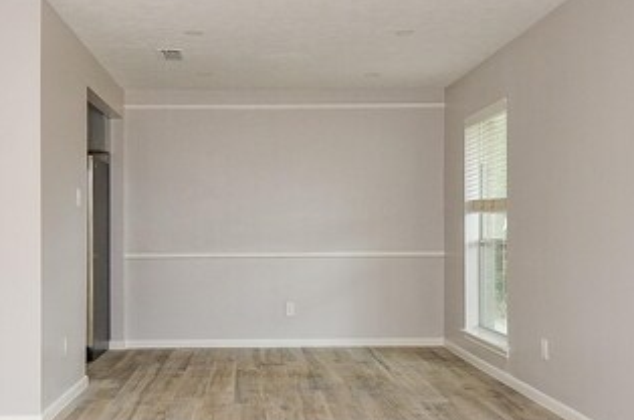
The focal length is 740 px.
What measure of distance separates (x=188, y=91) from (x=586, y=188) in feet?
13.6

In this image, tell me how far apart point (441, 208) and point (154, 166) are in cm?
286

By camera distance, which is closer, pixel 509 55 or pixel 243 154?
pixel 509 55

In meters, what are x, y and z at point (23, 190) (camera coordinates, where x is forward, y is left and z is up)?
(4.11, 1.69, 0.11)

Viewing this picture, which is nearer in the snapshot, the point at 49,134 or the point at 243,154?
the point at 49,134

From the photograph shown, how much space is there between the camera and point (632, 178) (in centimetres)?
378

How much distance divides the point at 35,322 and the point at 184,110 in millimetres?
3518

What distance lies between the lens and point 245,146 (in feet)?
23.8

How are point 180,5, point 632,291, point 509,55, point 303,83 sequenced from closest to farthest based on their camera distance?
point 632,291 < point 180,5 < point 509,55 < point 303,83

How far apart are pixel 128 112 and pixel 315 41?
8.12 feet

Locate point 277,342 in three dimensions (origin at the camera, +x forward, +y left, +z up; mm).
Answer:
(7174, 396, -1306)

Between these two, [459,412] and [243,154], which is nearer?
[459,412]

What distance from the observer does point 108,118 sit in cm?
686

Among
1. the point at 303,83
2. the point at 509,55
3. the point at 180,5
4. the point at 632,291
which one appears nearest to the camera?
the point at 632,291

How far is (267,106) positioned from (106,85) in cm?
168

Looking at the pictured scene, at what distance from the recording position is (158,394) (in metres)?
4.98

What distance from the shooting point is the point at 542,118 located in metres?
4.94

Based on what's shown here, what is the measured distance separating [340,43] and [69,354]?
2.96m

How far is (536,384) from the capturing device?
493cm

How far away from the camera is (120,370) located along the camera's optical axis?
590 centimetres

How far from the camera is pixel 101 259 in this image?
674cm

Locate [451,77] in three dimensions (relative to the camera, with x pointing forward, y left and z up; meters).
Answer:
(6.85, -1.19, 1.18)

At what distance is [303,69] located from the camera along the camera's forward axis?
6403 millimetres
